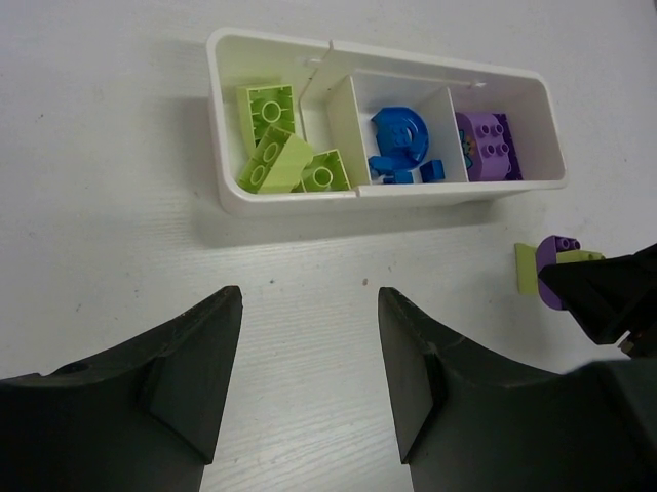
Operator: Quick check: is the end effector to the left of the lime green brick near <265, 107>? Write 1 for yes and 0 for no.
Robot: 0
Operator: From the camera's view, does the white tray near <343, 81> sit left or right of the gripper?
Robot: Right.
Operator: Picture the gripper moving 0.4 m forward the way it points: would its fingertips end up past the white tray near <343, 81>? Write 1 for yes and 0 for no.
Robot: 1
